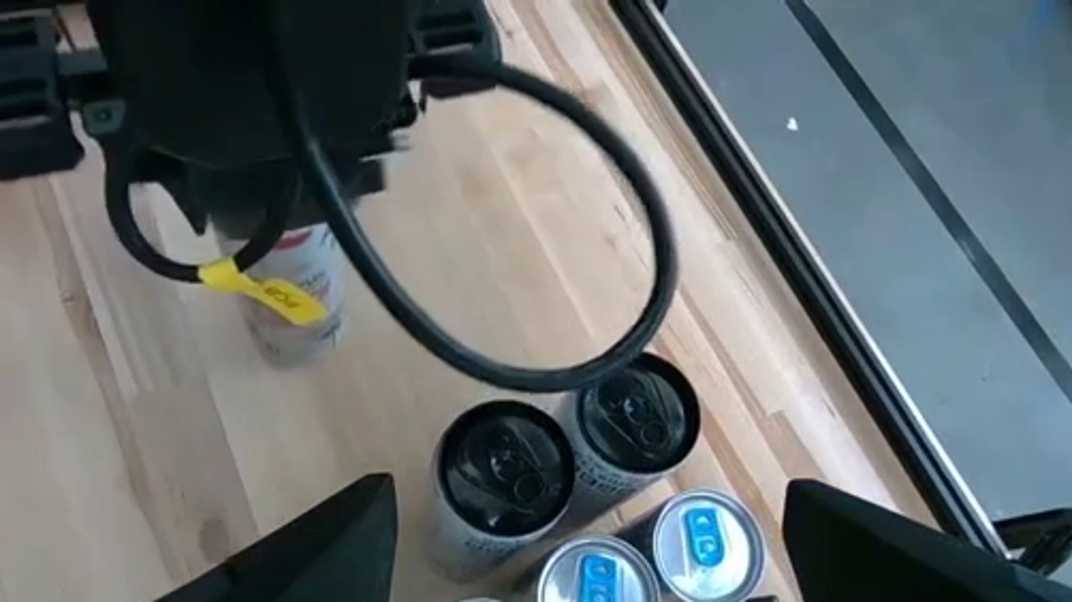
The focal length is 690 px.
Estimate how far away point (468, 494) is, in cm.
26.3
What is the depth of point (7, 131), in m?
0.213
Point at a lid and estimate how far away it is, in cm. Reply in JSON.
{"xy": [598, 600], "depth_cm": 27.7}
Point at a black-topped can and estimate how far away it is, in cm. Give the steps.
Position in the image: (502, 455)
Endpoints: (434, 487), (569, 495)
Size in the image = √((569 - 434)² + (495 - 487)²) = 135 px
Physical size ≈ 5.2 cm
Distance from the camera = focal length · physical size / size in the image = 690 · 5.2 / 135 = 26.6 cm
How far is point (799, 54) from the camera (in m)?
1.996
